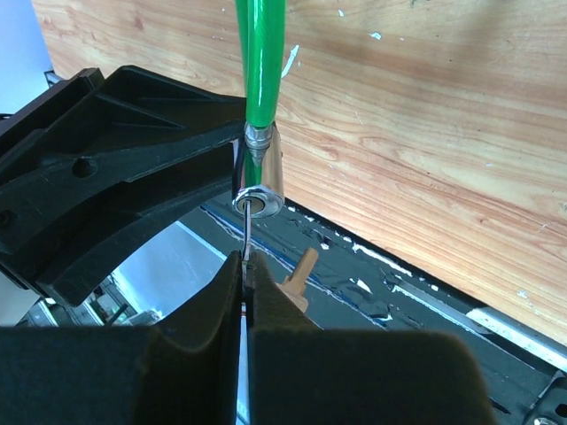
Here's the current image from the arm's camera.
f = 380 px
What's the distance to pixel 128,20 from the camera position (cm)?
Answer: 39.0cm
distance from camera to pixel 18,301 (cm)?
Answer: 16.6cm
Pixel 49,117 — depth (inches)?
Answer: 6.4in
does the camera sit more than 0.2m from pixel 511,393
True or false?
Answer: true
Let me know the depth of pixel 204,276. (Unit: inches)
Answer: 20.8in
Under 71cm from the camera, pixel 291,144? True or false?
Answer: true
